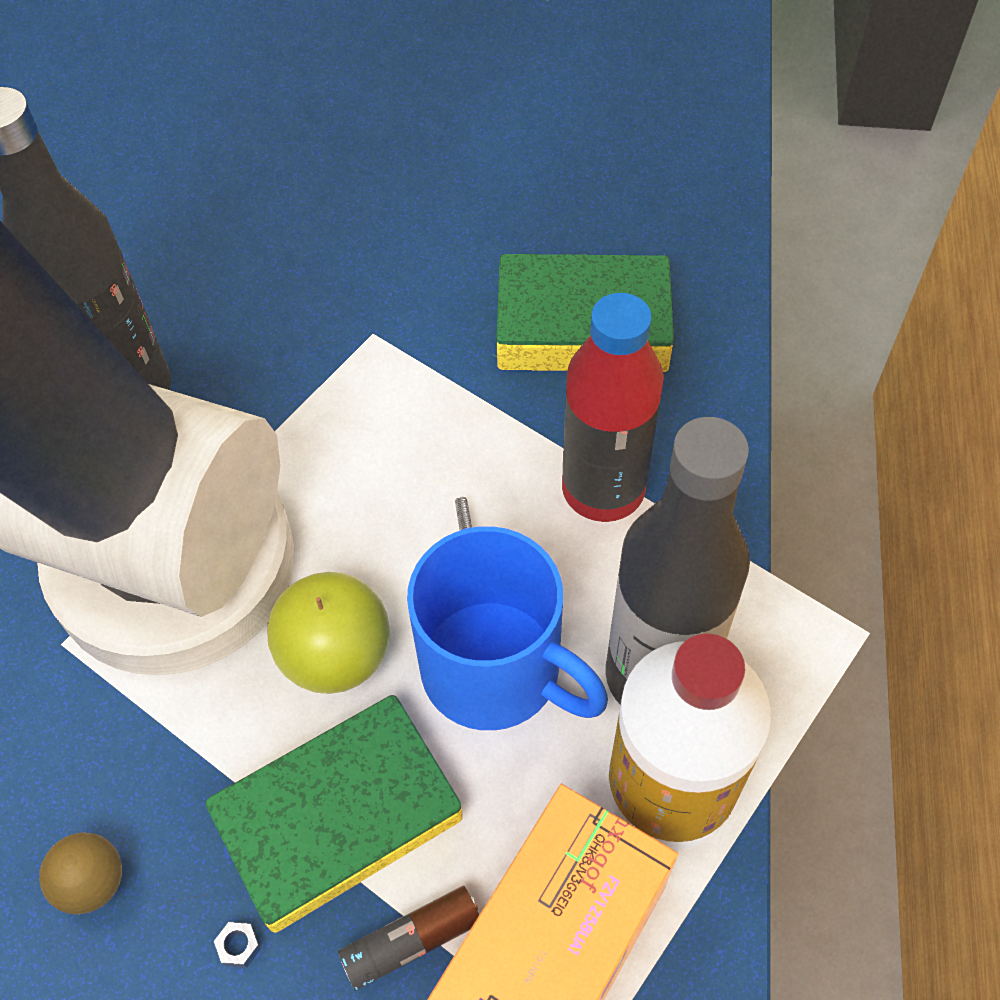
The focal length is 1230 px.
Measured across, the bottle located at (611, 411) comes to 5.0 centimetres.
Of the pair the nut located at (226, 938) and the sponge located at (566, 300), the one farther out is the sponge.
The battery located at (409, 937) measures 2.1 centimetres across.
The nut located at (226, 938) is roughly 2.1 centimetres across.
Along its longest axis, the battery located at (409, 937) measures 7.1 centimetres.
